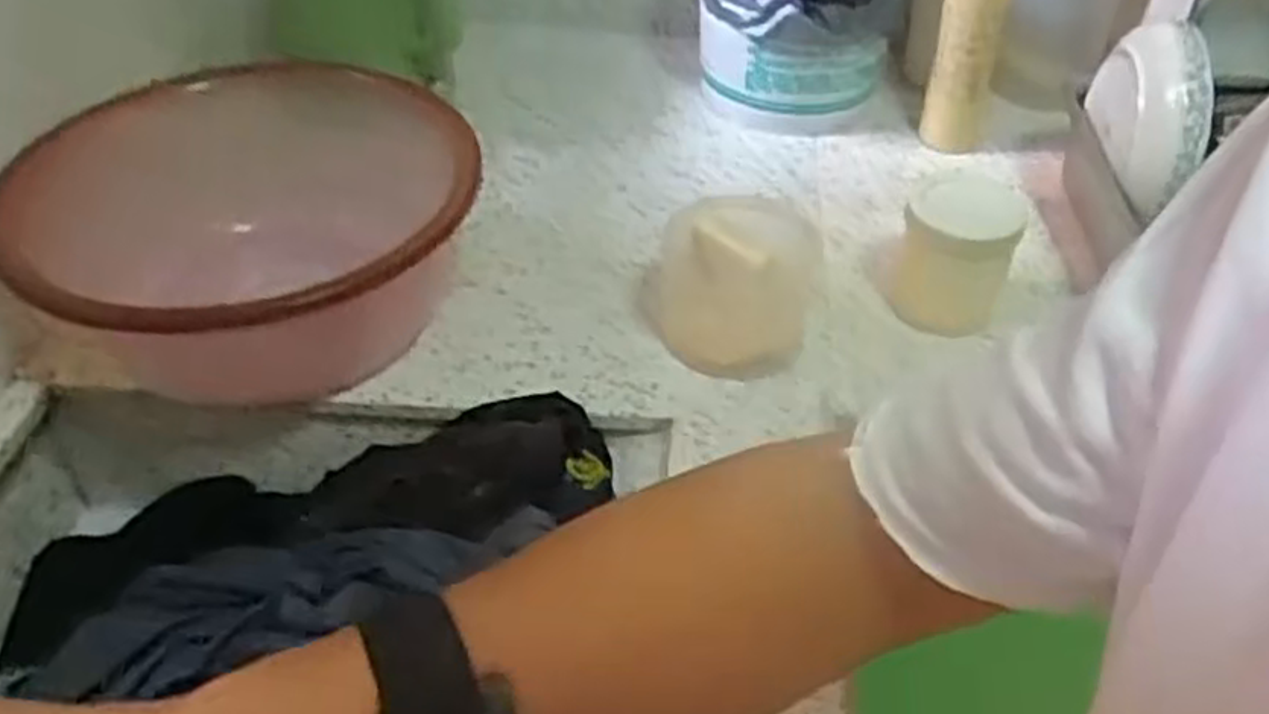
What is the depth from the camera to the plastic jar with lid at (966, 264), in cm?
81.7
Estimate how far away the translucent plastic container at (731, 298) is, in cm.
78.7
